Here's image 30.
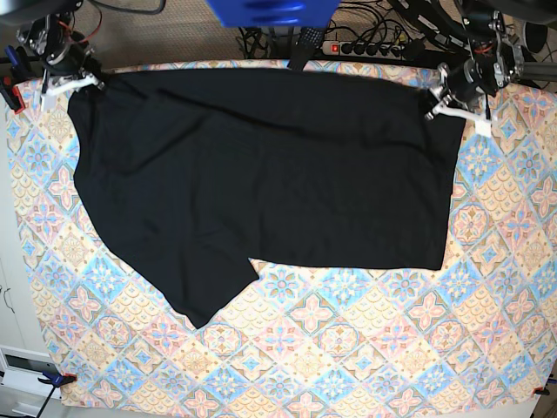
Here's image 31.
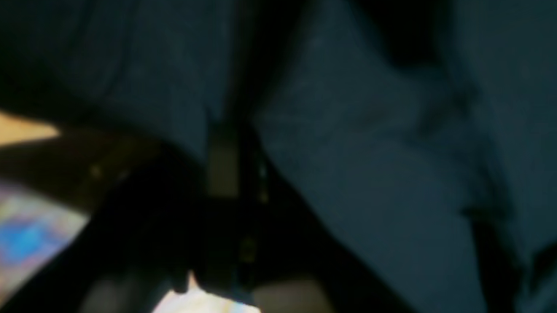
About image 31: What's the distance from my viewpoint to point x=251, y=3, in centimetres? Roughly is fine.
approx. 12 cm
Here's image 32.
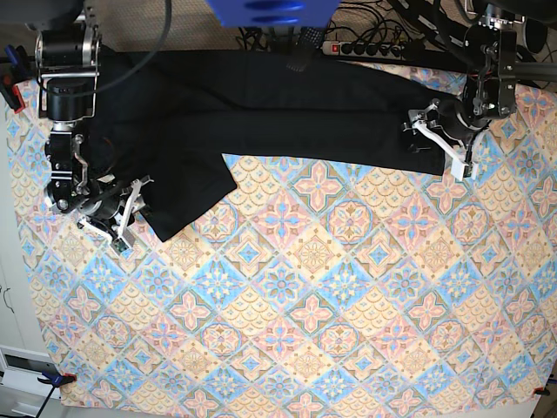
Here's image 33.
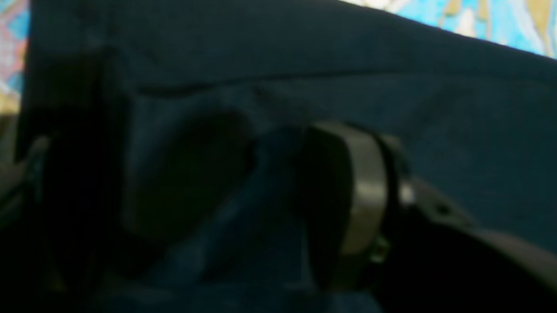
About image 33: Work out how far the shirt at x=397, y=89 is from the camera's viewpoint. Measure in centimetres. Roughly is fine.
approx. 15 cm
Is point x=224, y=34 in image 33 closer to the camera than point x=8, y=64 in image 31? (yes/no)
no
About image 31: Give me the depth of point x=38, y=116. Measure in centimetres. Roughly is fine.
approx. 9 cm
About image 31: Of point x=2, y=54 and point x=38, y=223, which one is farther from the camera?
point x=38, y=223
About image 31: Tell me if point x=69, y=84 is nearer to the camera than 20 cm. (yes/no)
yes
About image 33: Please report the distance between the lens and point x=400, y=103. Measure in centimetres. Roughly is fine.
approx. 15 cm
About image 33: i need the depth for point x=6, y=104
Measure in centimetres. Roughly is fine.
approx. 11 cm
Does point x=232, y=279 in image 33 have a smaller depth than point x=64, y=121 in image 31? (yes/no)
no
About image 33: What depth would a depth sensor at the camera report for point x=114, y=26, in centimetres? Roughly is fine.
approx. 11 cm
